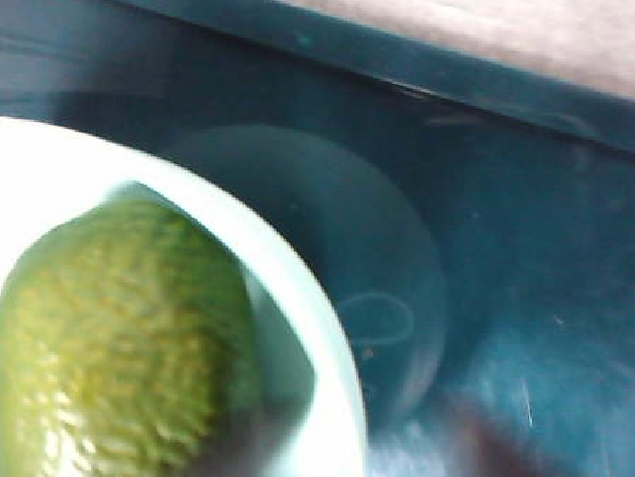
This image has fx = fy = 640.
depth to the surface at (x=399, y=338): 147 mm.
Euclidean distance the dark green avocado at (x=118, y=371) to the surface at (x=331, y=241): 56 mm.
camera distance the surface at (x=303, y=60) minus the dark green avocado at (x=118, y=371): 30 mm.
camera range to the surface at (x=331, y=241): 147 mm.
camera-to-surface at (x=149, y=416) distance: 111 mm.
